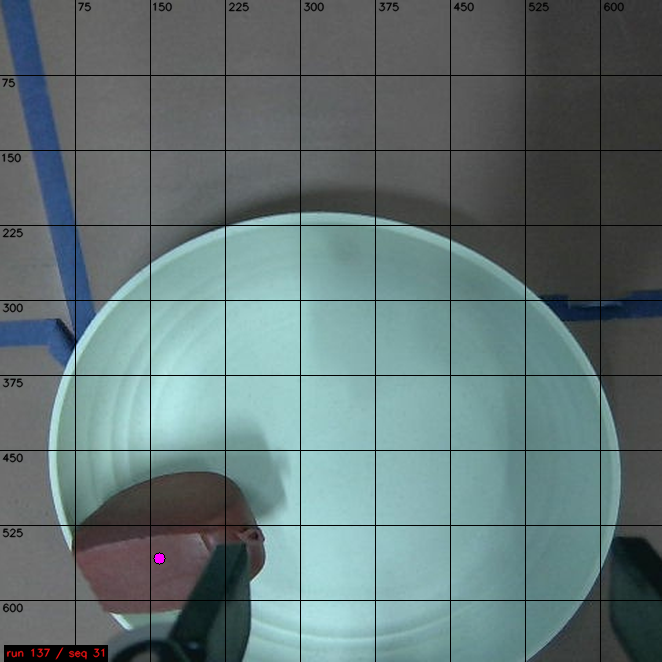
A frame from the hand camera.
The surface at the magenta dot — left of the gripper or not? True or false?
True.
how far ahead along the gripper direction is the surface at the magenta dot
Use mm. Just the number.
51
